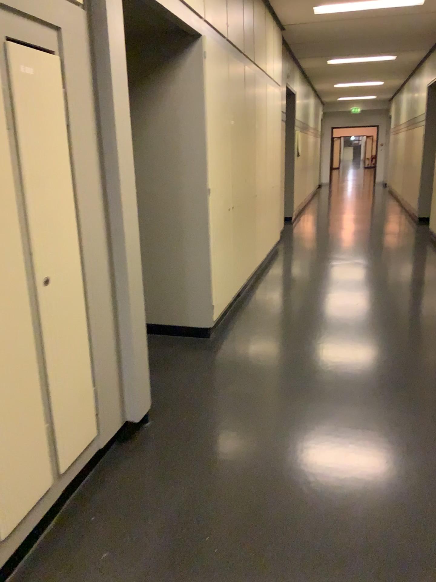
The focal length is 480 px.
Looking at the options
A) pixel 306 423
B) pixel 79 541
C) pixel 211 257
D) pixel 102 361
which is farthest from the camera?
pixel 211 257

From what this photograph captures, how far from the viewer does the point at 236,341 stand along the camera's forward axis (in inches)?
146

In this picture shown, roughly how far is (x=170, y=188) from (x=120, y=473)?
80.2 inches

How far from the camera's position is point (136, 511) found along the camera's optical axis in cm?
196

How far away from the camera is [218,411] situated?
8.89ft

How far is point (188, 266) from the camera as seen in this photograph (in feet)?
11.9

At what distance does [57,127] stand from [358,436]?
1.99 metres

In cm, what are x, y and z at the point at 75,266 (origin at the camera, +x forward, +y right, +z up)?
(195, -57, 7)

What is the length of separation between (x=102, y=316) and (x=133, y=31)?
2.10m

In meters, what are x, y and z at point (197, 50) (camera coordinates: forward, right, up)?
(3.25, -0.13, 1.58)

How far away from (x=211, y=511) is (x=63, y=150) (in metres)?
1.53

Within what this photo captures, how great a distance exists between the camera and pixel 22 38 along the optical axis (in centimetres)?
163

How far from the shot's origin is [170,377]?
3.13 metres

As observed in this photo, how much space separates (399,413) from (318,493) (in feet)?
2.78

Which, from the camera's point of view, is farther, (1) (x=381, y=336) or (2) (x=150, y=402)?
(1) (x=381, y=336)

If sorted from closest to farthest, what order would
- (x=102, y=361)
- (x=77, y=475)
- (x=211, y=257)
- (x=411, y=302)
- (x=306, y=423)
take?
(x=77, y=475) → (x=102, y=361) → (x=306, y=423) → (x=211, y=257) → (x=411, y=302)

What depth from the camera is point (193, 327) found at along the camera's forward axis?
12.3 feet

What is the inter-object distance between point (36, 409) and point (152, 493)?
0.66 meters

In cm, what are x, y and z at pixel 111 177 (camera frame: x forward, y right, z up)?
(212, -46, 47)

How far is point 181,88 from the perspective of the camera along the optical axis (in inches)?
130

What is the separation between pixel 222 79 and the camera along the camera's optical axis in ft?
12.5

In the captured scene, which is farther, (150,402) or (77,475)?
(150,402)
